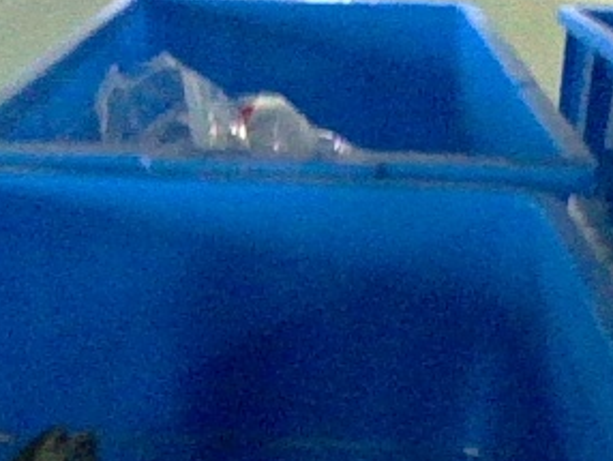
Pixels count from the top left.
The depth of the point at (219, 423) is 48 cm.
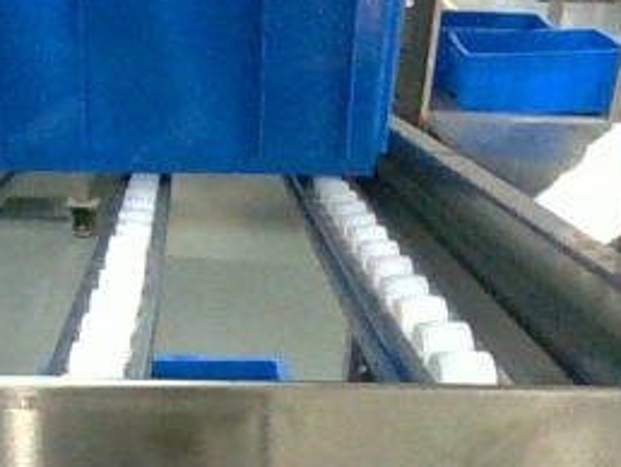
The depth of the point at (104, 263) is 52 cm.
